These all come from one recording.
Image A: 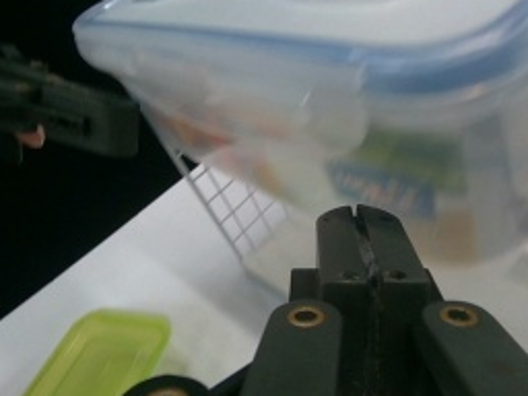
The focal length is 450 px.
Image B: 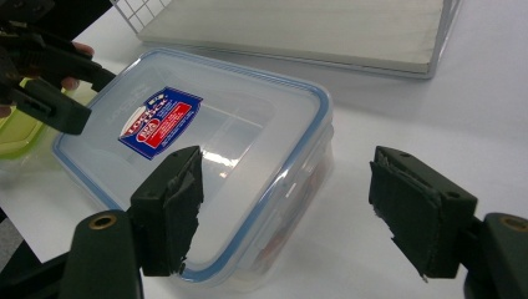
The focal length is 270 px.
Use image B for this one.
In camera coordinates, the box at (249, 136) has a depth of 15 centimeters.
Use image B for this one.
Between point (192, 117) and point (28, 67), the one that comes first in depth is point (192, 117).
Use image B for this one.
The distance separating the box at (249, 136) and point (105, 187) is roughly 9 centimeters.
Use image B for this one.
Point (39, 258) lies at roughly 24 centimeters from the camera.
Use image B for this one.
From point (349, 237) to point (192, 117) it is 12 centimeters.
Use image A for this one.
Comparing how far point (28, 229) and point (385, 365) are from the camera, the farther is point (28, 229).
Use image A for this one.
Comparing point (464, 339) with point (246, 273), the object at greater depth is point (246, 273).
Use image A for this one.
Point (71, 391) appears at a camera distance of 36 centimeters.
